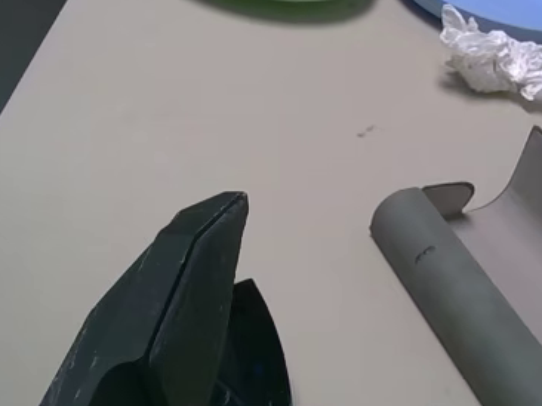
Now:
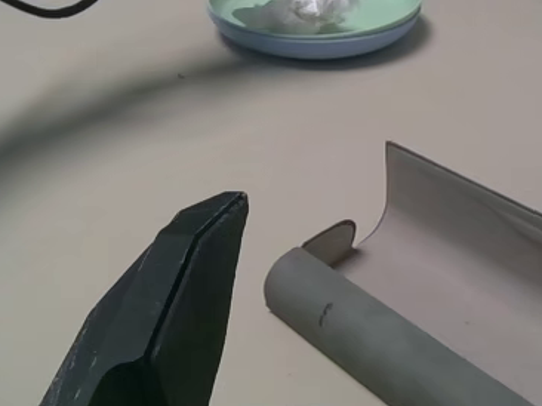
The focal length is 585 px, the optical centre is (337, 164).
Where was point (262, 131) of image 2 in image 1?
[410, 80]
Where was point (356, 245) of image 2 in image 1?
[468, 209]
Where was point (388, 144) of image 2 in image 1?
[535, 129]
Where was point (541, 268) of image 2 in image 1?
out of view
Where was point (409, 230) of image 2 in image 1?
[521, 217]
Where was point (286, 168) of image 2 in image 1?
[422, 120]
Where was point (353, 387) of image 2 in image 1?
[424, 329]
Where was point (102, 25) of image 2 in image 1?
out of view
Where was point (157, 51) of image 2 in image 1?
out of view
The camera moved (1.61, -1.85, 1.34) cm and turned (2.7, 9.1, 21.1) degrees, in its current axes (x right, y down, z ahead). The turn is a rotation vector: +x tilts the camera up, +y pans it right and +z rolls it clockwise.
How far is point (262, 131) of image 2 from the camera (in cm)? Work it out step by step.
Match in image 1: (410, 80)
Lens distortion: small
Corrected for the turn = (410, 80) rotated by (-2.7, -9.1, -21.1) degrees = (289, 104)
Disparity in x = 289 - 262 = 27 px
Pixels from centre = 289 - 337 = -48 px
Depth = (focal length * move right - pixels from centre * move ahead) / disparity = (585 * 1.61 - (-48) * 1.34) / 27 = (941.85 - (-64.32)) / 27 = 1006.17 / 27 = 37.3 cm
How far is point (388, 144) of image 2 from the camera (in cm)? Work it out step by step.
Match in image 1: (535, 129)
Lens distortion: small
Corrected for the turn = (535, 129) rotated by (-2.7, -9.1, -21.1) degrees = (418, 107)
Disparity in y = 107 - 144 = -37 px
Pixels from centre = 107 - 164 = -57 px
Depth = (focal length * move down - pixels from centre * move ahead) / disparity = (585 * (-1.85) - (-57) * 1.34) / (-37) = (-1082.25 - (-76.38)) / (-37) = -1005.87 / (-37) = 27.2 cm
